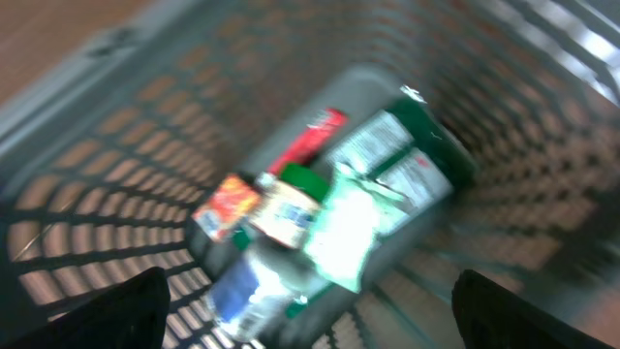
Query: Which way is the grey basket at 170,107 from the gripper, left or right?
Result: Left
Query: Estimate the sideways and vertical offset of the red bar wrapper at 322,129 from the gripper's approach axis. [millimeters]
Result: Right: 13 mm, down: 61 mm
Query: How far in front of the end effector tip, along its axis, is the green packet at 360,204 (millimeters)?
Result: About 255 mm
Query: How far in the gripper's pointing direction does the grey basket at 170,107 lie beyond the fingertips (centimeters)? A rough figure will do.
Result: About 18 cm
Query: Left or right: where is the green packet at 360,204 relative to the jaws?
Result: Right
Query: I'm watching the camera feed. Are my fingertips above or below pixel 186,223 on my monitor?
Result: Below
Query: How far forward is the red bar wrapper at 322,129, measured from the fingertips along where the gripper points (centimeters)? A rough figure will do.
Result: About 34 cm
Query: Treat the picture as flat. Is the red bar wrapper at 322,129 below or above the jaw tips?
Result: Above
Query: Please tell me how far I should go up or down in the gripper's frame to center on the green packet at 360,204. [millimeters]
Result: Down: 126 mm
